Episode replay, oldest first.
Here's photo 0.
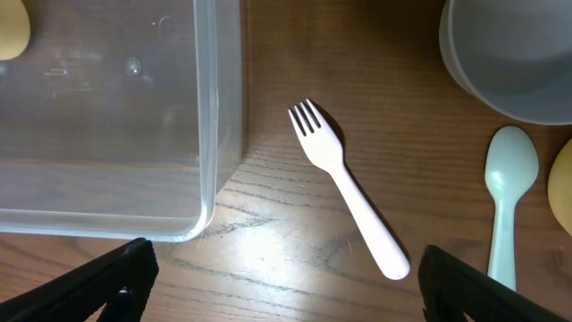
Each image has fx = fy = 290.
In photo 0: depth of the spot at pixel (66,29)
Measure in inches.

8.9

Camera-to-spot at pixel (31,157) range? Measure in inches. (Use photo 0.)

10.0

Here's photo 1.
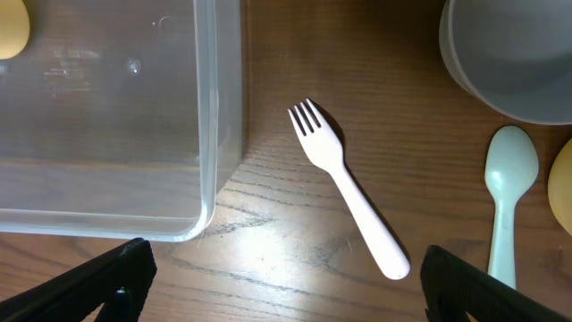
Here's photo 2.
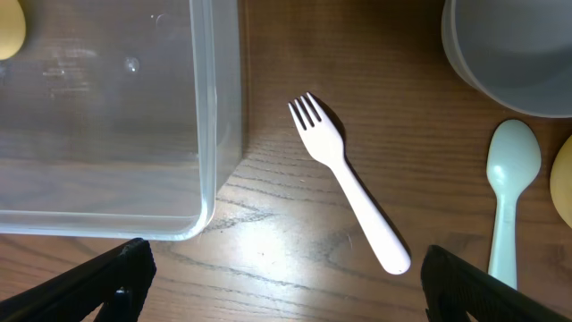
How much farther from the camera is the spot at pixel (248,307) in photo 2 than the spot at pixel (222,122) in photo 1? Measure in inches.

1.3

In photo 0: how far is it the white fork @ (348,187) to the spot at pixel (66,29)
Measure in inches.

9.9

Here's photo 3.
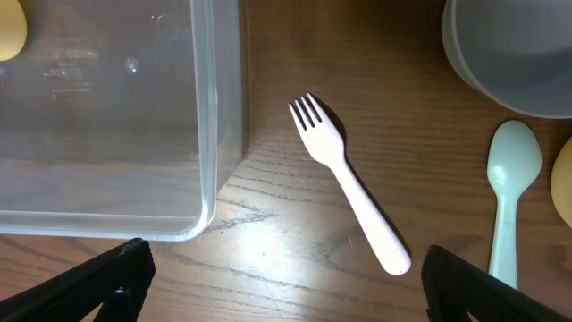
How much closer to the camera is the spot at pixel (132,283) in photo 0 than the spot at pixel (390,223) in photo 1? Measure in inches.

5.6

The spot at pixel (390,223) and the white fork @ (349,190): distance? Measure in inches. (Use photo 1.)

1.7

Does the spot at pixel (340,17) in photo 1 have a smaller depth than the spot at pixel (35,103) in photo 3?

yep

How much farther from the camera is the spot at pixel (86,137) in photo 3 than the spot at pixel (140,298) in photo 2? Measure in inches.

6.0

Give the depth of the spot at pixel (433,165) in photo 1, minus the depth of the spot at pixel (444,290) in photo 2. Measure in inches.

5.2

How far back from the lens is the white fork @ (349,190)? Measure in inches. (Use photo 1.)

8.8

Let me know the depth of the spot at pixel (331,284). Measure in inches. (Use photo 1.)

9.6

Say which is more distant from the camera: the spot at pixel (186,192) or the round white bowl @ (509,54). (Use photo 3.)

spot at pixel (186,192)

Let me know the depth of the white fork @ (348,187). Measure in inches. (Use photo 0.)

8.8

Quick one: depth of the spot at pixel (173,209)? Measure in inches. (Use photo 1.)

9.7

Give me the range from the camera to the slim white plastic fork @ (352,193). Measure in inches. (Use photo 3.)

8.8

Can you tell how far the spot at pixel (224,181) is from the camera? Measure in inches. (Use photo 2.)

9.3

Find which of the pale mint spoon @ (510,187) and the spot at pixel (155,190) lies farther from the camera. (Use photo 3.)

spot at pixel (155,190)

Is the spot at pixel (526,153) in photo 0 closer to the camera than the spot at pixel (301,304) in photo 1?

yep

